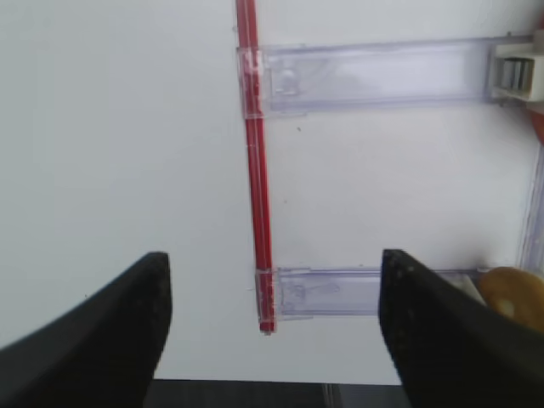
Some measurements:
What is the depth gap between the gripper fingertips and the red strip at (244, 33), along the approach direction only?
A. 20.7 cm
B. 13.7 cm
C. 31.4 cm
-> B
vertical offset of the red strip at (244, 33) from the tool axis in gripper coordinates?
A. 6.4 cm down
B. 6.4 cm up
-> B
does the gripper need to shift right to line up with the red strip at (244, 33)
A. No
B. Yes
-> A
